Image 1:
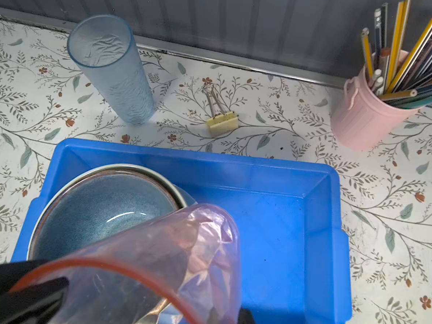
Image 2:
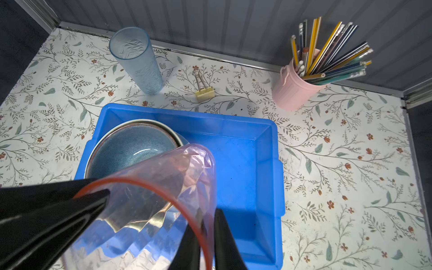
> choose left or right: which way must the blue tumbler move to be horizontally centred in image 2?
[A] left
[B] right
B
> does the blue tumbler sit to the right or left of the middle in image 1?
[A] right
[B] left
B
